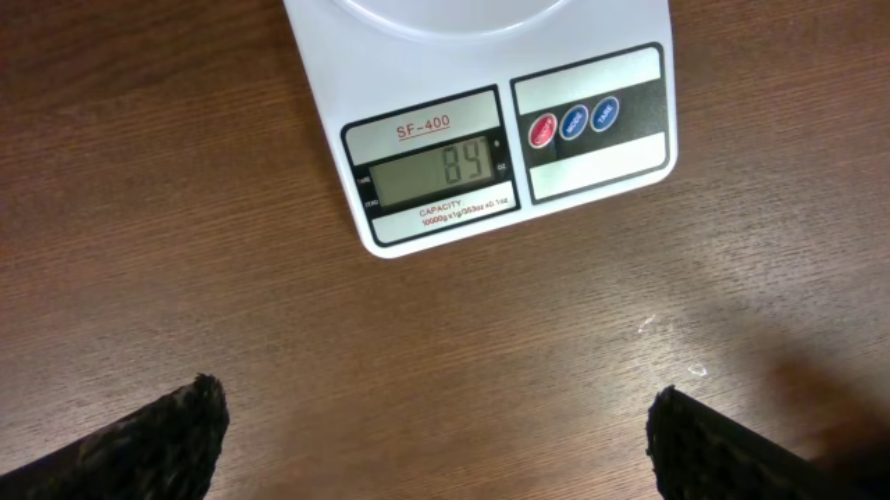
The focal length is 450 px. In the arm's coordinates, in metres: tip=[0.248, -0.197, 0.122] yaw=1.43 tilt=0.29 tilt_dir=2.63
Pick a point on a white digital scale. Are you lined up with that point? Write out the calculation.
White digital scale: pixel (495, 102)
Going straight down, the gripper lands at: (414, 271)
Offset right in the image ≈ 0.033 m
Offset up in the image ≈ 0.078 m
Image right, in the arm's axes = (cos(yaw), sin(yaw)) = (cos(1.43), sin(1.43)) = (0.140, 0.990)
Image up, in the arm's axes = (-sin(yaw), cos(yaw)) = (-0.990, 0.140)
Move = offset right × image right + offset up × image up = 0.033 × (0.140, 0.990) + 0.078 × (-0.990, 0.140) = (-0.073, 0.044) m
Goal = tip + move = (0.248, -0.197) + (-0.073, 0.044) = (0.175, -0.153) m
Length of the move = √((-0.073)² + 0.044²) = 0.085 m
Lined up (within 0.02 m)? 0.085 ≥ 0.02, so no
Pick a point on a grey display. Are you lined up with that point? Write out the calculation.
Grey display: pixel (447, 167)
Going straight down, the gripper lands at: (414, 271)
Offset right in the image ≈ 0.013 m
Offset up in the image ≈ 0.051 m
Image right, in the arm's axes = (cos(yaw), sin(yaw)) = (cos(1.43), sin(1.43)) = (0.140, 0.990)
Image up, in the arm's axes = (-sin(yaw), cos(yaw)) = (-0.990, 0.140)
Move = offset right × image right + offset up × image up = 0.013 × (0.140, 0.990) + 0.051 × (-0.990, 0.140) = (-0.049, 0.020) m
Goal = tip + move = (0.248, -0.197) + (-0.049, 0.020) = (0.199, -0.177) m
Length of the move = √((-0.049)² + 0.020²) = 0.053 m
Lined up (within 0.02 m)? 0.053 ≥ 0.02, so no
